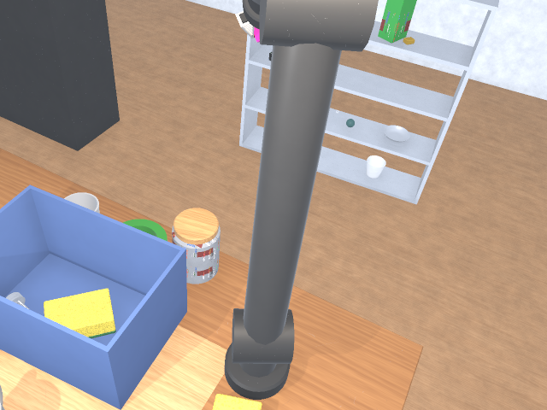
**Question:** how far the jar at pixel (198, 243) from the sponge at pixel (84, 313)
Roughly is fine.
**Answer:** Approximately 9 inches.

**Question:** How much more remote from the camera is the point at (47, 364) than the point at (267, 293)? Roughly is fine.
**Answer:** Estimated 5 inches.

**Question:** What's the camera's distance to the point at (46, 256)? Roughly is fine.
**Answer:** The depth is 38 inches.

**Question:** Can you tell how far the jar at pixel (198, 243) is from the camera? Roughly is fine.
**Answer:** 35 inches or so.

